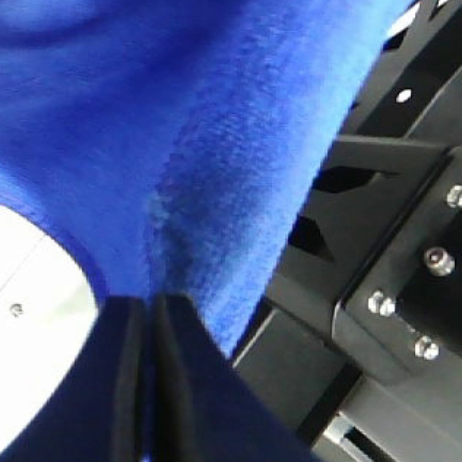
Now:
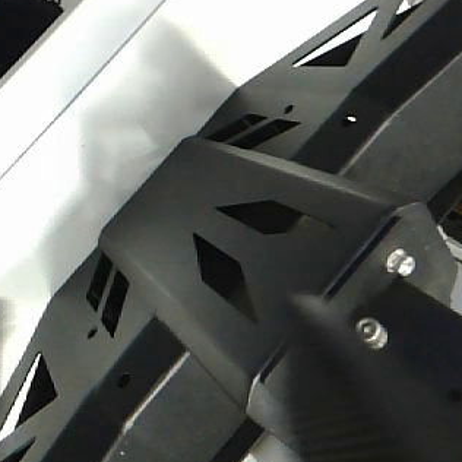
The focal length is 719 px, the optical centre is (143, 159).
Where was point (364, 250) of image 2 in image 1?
[424, 188]
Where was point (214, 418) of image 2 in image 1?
[303, 375]
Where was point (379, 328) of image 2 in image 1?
[446, 254]
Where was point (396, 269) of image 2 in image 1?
[457, 203]
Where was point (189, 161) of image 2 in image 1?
hidden
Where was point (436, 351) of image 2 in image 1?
out of view
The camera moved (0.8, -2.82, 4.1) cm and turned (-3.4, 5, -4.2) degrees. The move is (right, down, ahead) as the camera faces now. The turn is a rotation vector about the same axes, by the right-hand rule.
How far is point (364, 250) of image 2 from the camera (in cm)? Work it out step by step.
Match in image 1: (424, 188)
Lens distortion: small
With the camera's turn undone = (424, 188) rotated by (3.4, -5, 4.2) degrees = (352, 163)
Disparity in y = 163 - 250 = -87 px
Pixels from centre = 163 - 159 = 4 px
Depth = (focal length * move down - pixels from centre * move ahead) / disparity = (719 * (-2.82) - 4 * 4.1) / (-87) = (-2027.58 - 16.4) / (-87) = -2043.98 / (-87) = 23.5 cm
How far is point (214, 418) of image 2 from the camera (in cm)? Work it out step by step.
Match in image 1: (303, 375)
Lens distortion: small
With the camera's turn undone = (303, 375) rotated by (3.4, -5, 4.2) degrees = (222, 335)
Disparity in y = 335 - 418 = -83 px
Pixels from centre = 335 - 159 = 176 px
Depth = (focal length * move down - pixels from centre * move ahead) / disparity = (719 * (-2.82) - 176 * 4.1) / (-83) = (-2027.58 - 721.6) / (-83) = -2749.18 / (-83) = 33.1 cm
